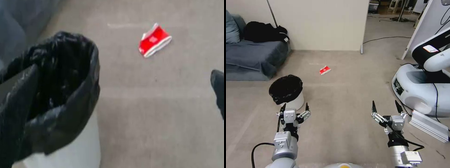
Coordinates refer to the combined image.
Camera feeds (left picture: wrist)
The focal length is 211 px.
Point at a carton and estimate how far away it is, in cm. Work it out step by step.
Position in the image: (154, 40)
Edge pixels: (140, 53), (165, 30)
Span in the image = √((165 - 140)² + (53 - 30)²) = 34 px
Actual span ≈ 14.6 cm
Distance = focal length · actual span / span in the image = 211 · 14.6 / 34 = 90.6 cm
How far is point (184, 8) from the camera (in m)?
1.123
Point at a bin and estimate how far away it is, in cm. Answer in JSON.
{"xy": [66, 161], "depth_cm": 45.2}
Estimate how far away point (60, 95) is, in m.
0.631
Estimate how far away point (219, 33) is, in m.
0.919
